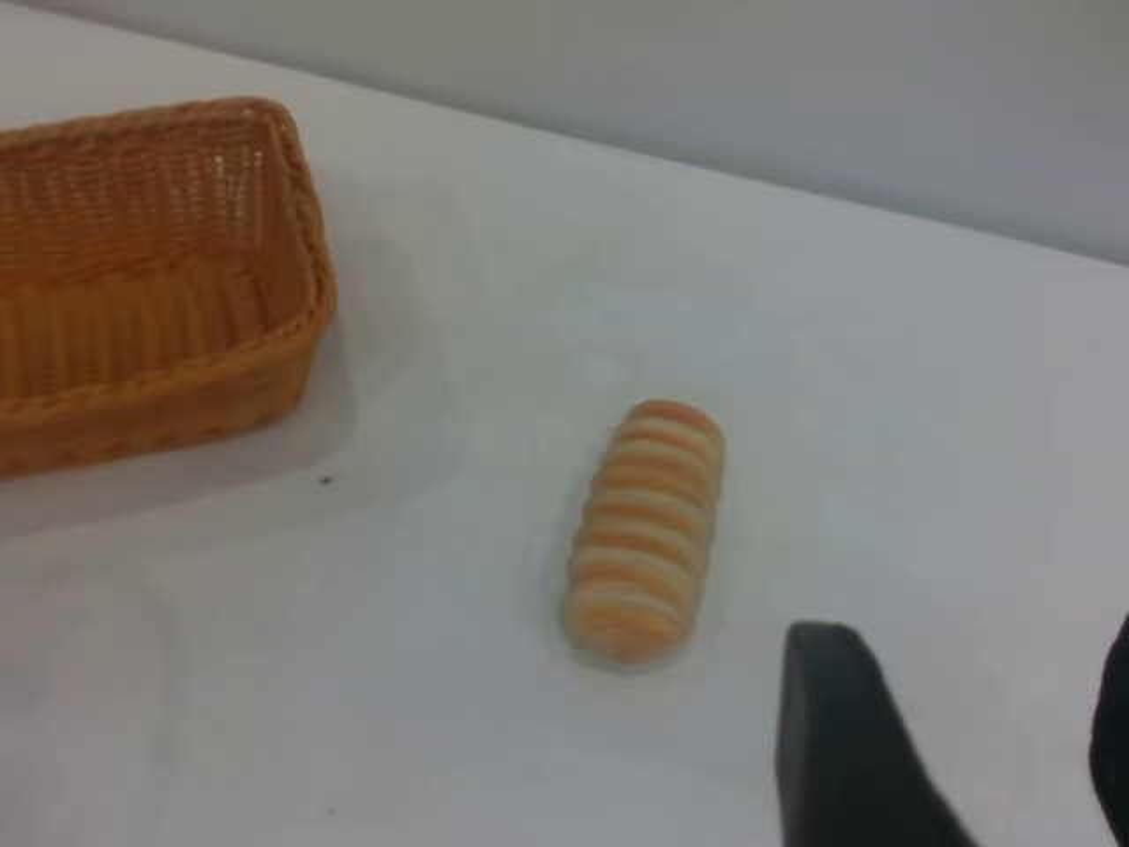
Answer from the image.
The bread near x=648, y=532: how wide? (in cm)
6 cm
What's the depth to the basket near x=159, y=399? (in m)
0.50 m
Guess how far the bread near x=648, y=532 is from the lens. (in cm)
50 cm
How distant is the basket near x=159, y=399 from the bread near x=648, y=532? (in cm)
24 cm
